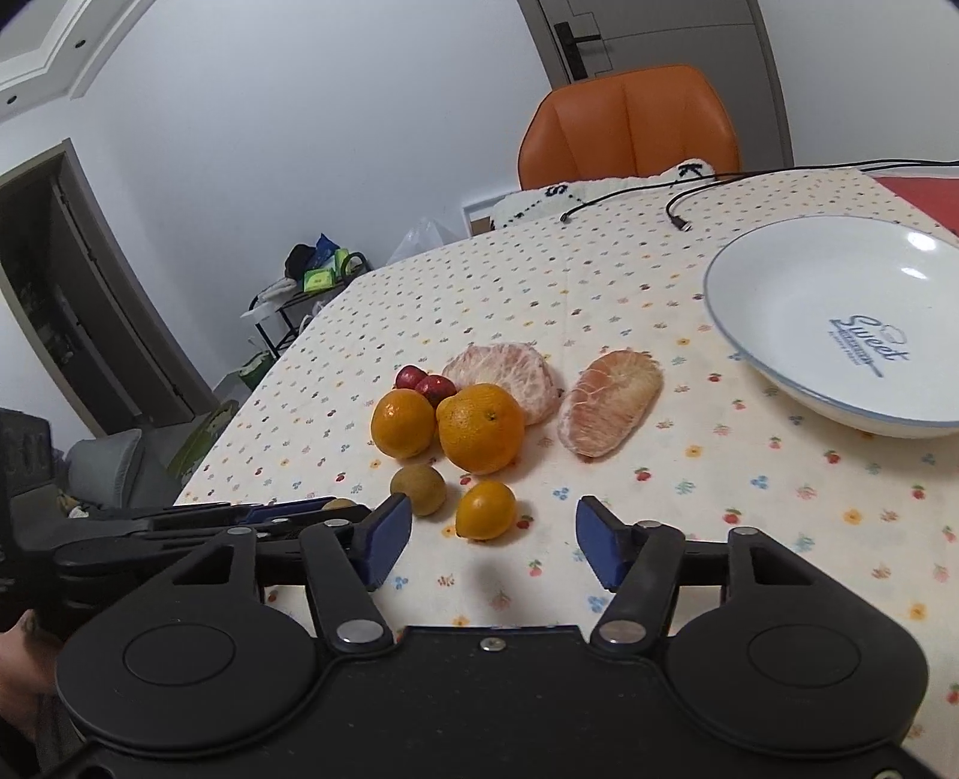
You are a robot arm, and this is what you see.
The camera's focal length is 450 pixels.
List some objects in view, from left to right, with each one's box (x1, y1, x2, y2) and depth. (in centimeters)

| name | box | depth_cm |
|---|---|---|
| orange fruit | [370, 389, 436, 459] | 23.4 |
| white plastic bag | [386, 218, 457, 265] | 158.0 |
| orange fruit | [436, 384, 524, 475] | 20.3 |
| peeled pomelo segment | [442, 343, 559, 425] | 25.1 |
| orange fruit | [455, 481, 517, 541] | 18.2 |
| orange leather chair | [518, 65, 740, 189] | 73.6 |
| gray door | [520, 0, 792, 170] | 119.0 |
| peeled pomelo segment | [557, 351, 663, 457] | 20.9 |

